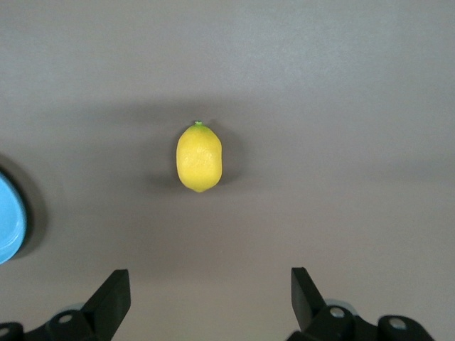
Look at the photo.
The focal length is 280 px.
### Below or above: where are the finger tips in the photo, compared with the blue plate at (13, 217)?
below

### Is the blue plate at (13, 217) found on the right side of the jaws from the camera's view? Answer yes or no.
no

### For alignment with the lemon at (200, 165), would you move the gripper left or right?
left

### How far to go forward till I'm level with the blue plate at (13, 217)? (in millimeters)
259 mm

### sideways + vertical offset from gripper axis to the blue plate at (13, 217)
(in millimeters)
left 322 mm, down 41 mm

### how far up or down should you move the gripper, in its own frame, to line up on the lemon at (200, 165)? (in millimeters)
up 47 mm

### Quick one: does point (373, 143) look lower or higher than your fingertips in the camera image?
higher

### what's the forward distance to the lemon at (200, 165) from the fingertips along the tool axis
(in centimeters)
18.4 cm

